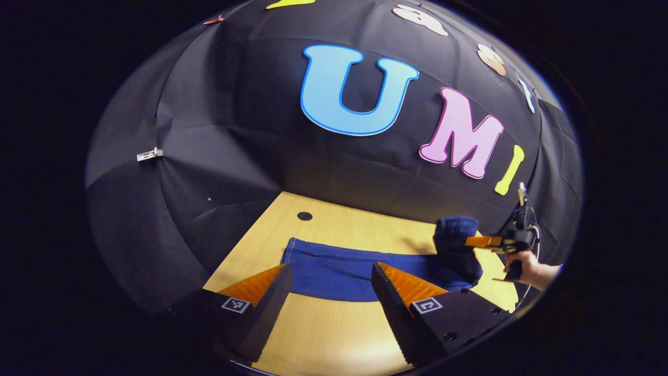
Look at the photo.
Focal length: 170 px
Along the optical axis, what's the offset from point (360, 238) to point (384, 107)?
About -13.8 centimeters
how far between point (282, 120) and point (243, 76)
About 23.5 centimeters
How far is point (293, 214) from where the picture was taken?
About 58.8 centimeters
